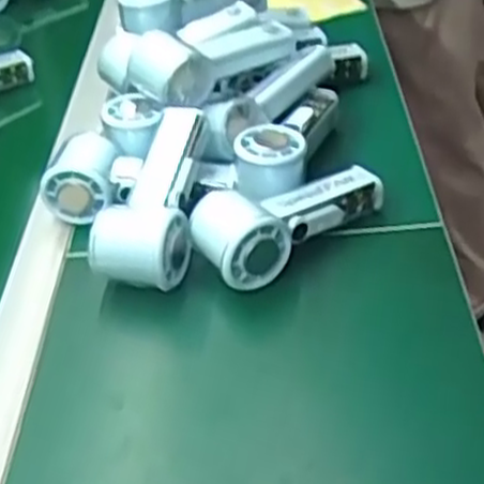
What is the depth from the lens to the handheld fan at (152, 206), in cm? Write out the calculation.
Opposite edges: (167, 107), (147, 286)
Real size across the view: about 14.0 cm
Size in pixels = sqrt((167 - 147)^2 + (286 - 107)^2) = 180 px
Focal length: about 830 px
Depth = focal length * real size / size in pixels = 830 * 14.0 / 180 = 64.6 cm
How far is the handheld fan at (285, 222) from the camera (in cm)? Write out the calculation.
Opposite edges: (191, 239), (382, 206)
Real size across the view: about 14.5 cm
Size in pixels = sqrt((382 - 191)^2 + (239 - 206)^2) = 194 px
Depth = focal length * real size / size in pixels = 830 * 14.5 / 194 = 62.0 cm
